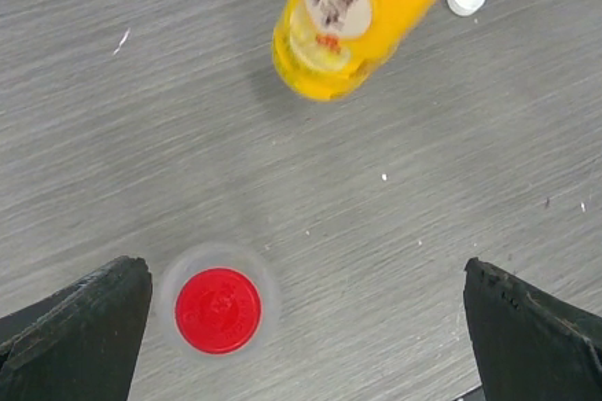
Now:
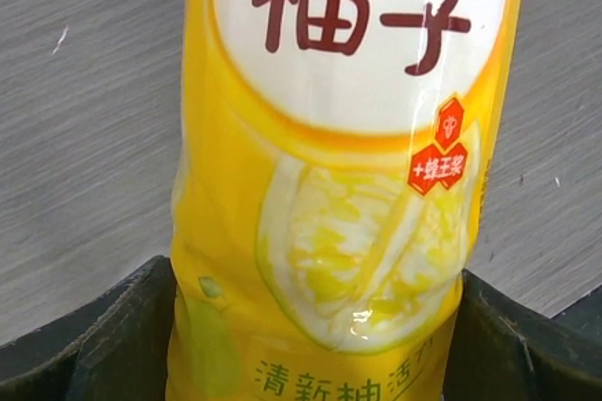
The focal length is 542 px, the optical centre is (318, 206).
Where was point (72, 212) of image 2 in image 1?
[121, 202]
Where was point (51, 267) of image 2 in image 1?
[98, 252]
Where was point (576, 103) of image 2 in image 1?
out of view
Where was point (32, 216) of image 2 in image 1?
[84, 203]
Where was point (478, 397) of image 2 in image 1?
on the gripper
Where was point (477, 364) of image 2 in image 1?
on the gripper
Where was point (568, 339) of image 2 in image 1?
on the gripper
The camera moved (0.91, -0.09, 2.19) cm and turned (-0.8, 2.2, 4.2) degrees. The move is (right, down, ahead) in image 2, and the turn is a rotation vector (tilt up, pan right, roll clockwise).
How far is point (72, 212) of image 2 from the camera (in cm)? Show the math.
In image 1: (121, 202)
Lens distortion: small
Without the rotation = (121, 202) rotated by (0.8, -2.2, -4.2) degrees = (97, 210)
Disparity in x = 97 - 72 = 25 px
Pixels from centre = 97 - 318 = -221 px
Depth = (focal length · move right - pixels from centre · move ahead) / disparity = (542 · 0.91 - (-221) · 2.19) / 25 = (493.22 - (-483.99)) / 25 = 977.21 / 25 = 39.1 cm
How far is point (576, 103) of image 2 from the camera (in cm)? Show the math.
In image 1: out of view, so can't triangulate
Depth by eye ≈ 48.4 cm
